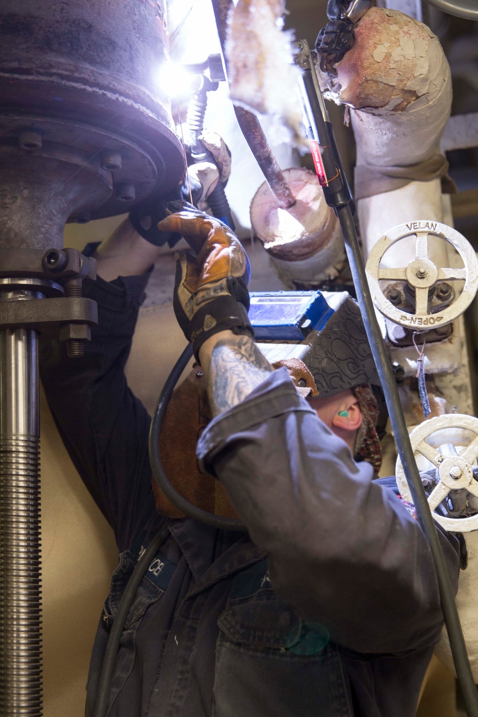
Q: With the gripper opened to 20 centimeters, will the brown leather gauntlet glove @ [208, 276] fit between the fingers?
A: Yes.
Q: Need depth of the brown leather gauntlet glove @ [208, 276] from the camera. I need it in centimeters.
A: 112.0 centimeters.
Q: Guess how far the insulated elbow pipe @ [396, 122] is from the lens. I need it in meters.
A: 1.305 meters.
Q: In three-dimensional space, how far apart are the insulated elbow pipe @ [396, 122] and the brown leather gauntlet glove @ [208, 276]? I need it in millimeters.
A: 424 millimeters.
